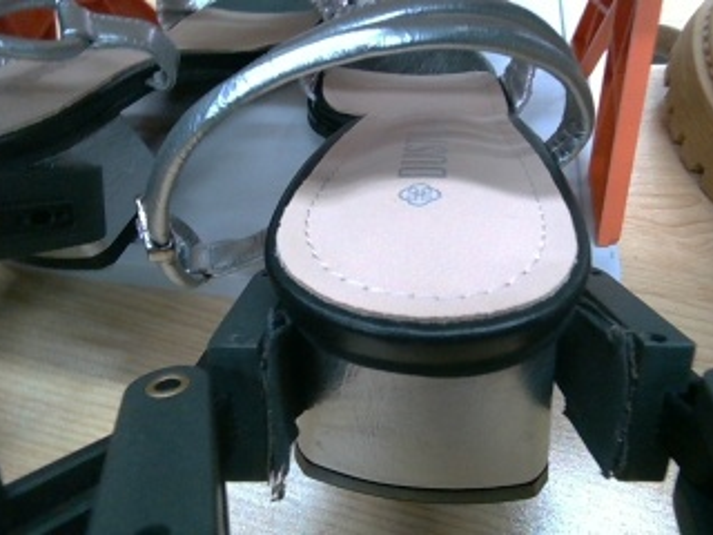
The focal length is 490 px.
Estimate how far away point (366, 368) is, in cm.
7.1
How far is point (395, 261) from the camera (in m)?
0.08
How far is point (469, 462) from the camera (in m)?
0.08
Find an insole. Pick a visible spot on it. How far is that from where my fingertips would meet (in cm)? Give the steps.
Where the fingertips would meet: at (422, 295), depth ≈ 11.2 cm
Insole: at (426, 232), depth ≈ 8.1 cm
Forward = object depth − fingertip depth = 8.1 − 11.2 = -3.1 cm
Right of the fingertips ≈ -0.2 cm
Down from the fingertips ≈ -1.2 cm
Total distance = √(forward² + right² + down²) = √((-3.1)² + (-0.2)² + (-1.2)²) = 3.3 cm
